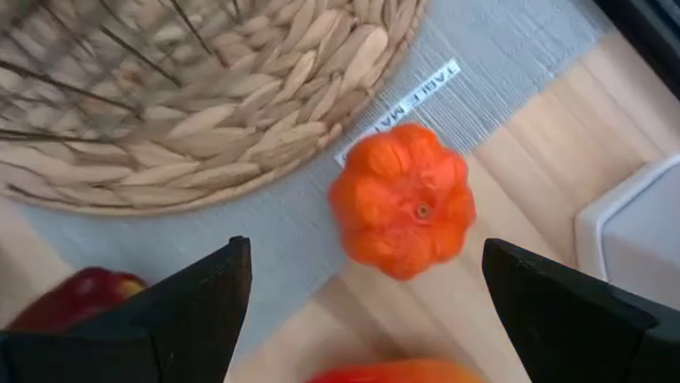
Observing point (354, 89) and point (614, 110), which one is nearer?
point (354, 89)

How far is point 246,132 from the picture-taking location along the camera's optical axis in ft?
0.715

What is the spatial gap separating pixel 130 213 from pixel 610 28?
1.088 feet

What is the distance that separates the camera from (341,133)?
0.759 ft

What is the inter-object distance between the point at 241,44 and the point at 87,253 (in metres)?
0.155

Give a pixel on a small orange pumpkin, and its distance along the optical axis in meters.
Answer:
[401,200], 0.176 meters

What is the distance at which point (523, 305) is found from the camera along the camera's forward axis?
0.289 ft

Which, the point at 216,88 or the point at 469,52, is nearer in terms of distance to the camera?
the point at 216,88

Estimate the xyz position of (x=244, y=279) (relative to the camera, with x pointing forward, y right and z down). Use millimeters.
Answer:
(96, -25, 23)

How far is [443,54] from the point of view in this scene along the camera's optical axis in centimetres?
24.1

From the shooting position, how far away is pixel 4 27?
0.695 ft

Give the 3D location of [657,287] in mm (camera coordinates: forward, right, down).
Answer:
(183, 156, 47)

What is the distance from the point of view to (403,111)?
237 mm

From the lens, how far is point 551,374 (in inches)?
3.13

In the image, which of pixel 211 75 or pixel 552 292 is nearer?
pixel 552 292

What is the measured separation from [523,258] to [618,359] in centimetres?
3.0

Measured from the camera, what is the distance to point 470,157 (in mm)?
241

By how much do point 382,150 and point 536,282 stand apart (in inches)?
4.11
